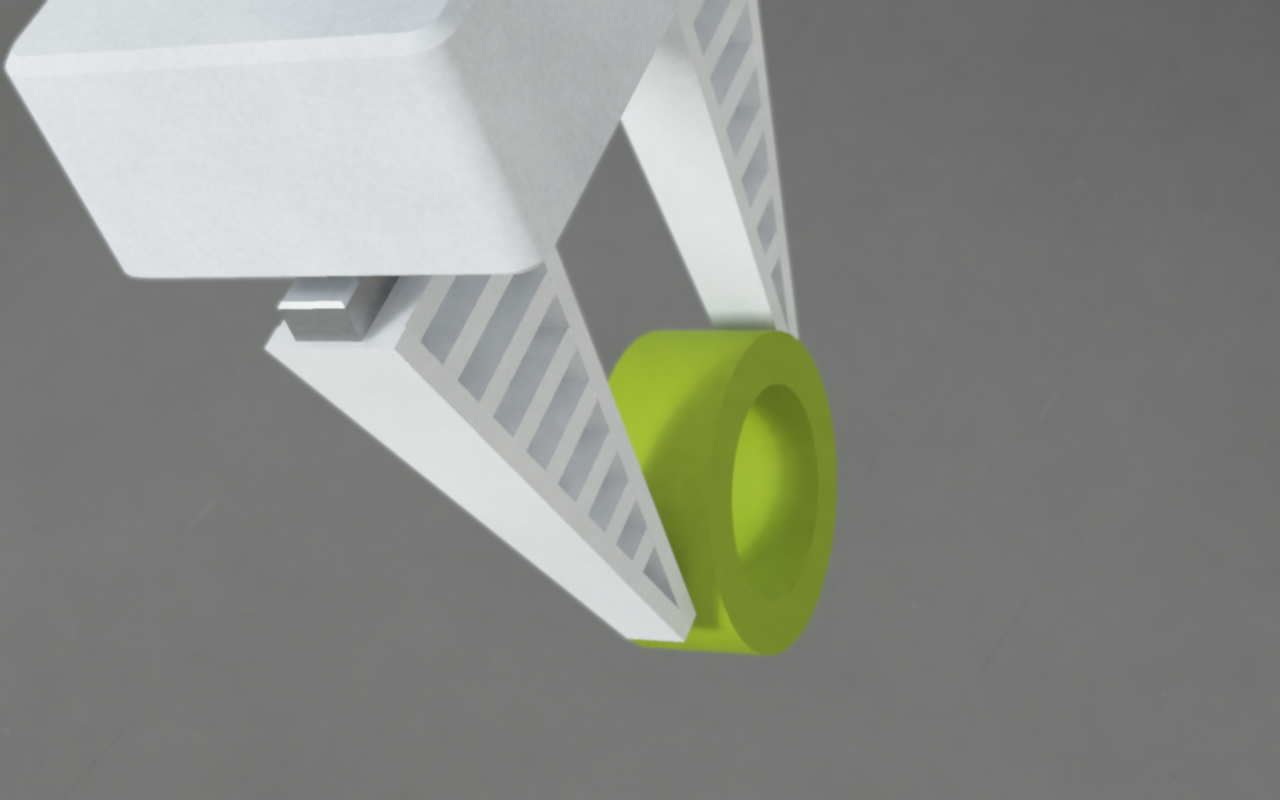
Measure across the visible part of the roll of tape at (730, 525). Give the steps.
Actual size ≈ 4.7 cm
Edge pixels: (714, 330), (741, 653)
Size in the image = √((741 − 714)² + (653 − 330)²) = 324 px
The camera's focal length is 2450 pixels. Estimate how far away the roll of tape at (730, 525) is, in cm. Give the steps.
Distance from the camera = focal length × actual size / size in the image = 2450 × 4.7 / 324 = 35.5 cm
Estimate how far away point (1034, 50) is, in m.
0.712
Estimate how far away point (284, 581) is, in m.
0.599
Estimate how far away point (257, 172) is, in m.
0.258
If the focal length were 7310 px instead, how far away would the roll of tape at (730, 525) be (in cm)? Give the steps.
Distance from the camera = focal length × actual size / size in the image = 7310 × 4.7 / 324 = 106.0 cm
